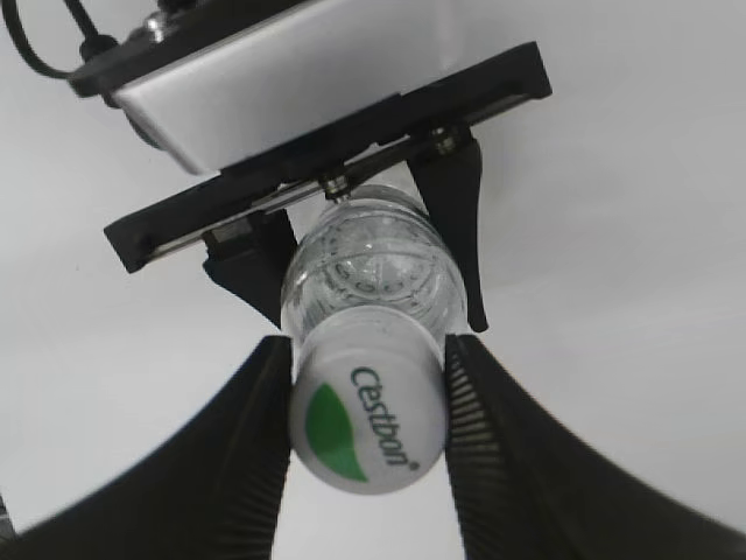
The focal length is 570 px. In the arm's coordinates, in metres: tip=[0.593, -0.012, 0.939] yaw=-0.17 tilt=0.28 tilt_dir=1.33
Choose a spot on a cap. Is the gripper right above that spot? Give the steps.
Cap: pixel (367, 421)
Where the gripper would land: (370, 378)
Gap right in the image ~ -0.001 m
Gap up in the image ~ -0.002 m
Image right, in the arm's axes = (cos(yaw), sin(yaw)) = (cos(-0.17), sin(-0.17)) = (0.986, -0.169)
Image up, in the arm's axes = (-sin(yaw), cos(yaw)) = (0.169, 0.986)
Move = gap right * image right + gap up * image up = -0.001 * (0.986, -0.169) + (-0.002) * (0.169, 0.986) = (-0.001, -0.002) m
New position = tip + move = (0.593, -0.012) + (-0.001, -0.002) = (0.592, -0.014) m
Distance to move = sqrt((-0.001)**2 + (-0.002)**2) = 0.002 m
Lined up (within 0.02 m)? 0.002 < 0.02, so yes
